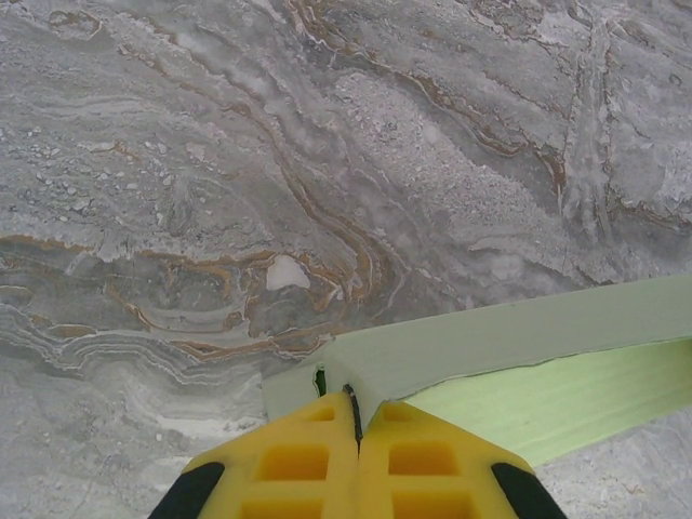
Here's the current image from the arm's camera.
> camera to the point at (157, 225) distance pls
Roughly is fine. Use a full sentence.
The depth of the point at (157, 225) is 20 cm.
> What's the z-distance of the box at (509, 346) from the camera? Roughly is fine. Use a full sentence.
The box at (509, 346) appears at a camera distance of 10 cm.
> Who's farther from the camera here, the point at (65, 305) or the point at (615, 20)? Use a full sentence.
Of the point at (65, 305) and the point at (615, 20), the one sitting further away is the point at (615, 20).
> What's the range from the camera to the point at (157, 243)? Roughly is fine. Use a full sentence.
The point at (157, 243) has a depth from the camera of 19 cm.
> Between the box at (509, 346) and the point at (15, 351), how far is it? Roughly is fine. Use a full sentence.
The actual distance between the point at (15, 351) and the box at (509, 346) is close to 19 cm.
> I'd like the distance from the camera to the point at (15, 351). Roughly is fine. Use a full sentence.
The scene depth at the point at (15, 351) is 17 cm.
